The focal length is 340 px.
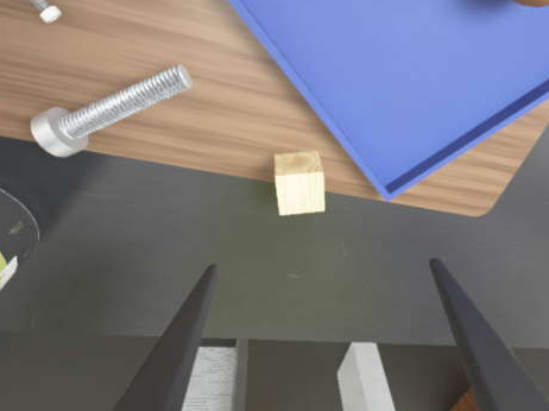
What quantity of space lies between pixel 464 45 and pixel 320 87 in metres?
0.078

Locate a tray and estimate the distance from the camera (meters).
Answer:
[437, 27], 0.162 meters

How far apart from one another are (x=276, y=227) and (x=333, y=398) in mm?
2429

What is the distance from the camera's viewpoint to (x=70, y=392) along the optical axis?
2.066 meters

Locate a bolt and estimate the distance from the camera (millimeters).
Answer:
[74,126], 179 millimeters

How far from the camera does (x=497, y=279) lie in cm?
27.7

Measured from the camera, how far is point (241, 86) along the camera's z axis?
0.183 meters

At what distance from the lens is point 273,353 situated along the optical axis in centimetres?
192.9

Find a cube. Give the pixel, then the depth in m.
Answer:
(300, 182), 0.187 m

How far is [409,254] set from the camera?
0.257 m

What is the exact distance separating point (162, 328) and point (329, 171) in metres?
0.199

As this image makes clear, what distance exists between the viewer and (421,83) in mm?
178

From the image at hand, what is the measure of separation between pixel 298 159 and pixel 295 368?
2.091 m

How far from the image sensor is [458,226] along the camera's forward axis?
0.793ft

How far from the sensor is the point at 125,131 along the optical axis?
198 mm

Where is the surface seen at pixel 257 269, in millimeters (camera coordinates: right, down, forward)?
(-12, 48, 262)

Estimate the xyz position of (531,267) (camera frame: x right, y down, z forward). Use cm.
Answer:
(22.2, 5.4, 27.0)
